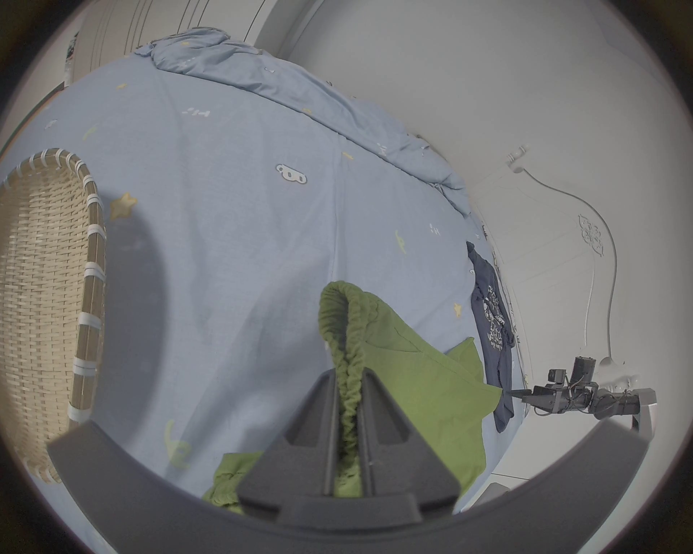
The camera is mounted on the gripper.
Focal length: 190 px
depth to the spot at pixel (x=451, y=254) (metres):
0.490
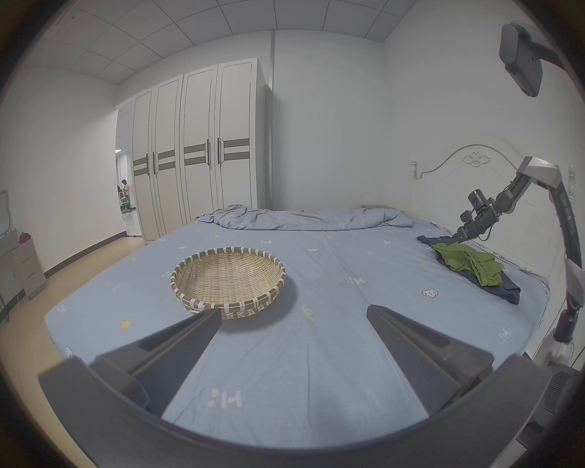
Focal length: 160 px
depth to the spot at pixel (x=274, y=108) (metres):
1.564
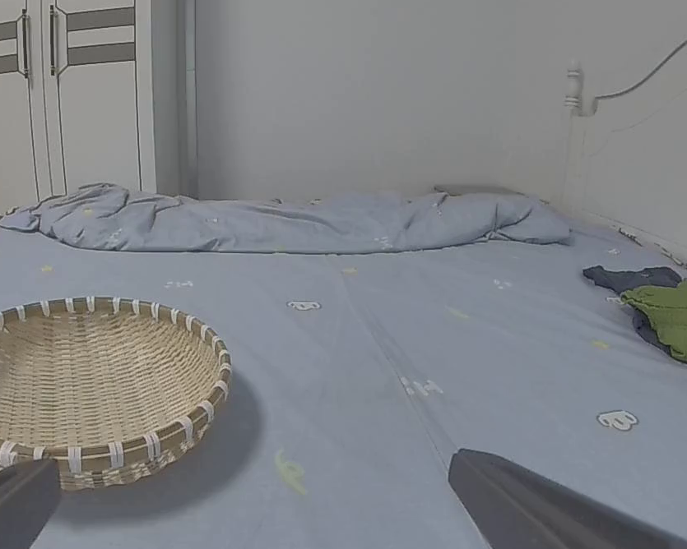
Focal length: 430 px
depth to the spot at pixel (x=514, y=71) (metres):
1.918
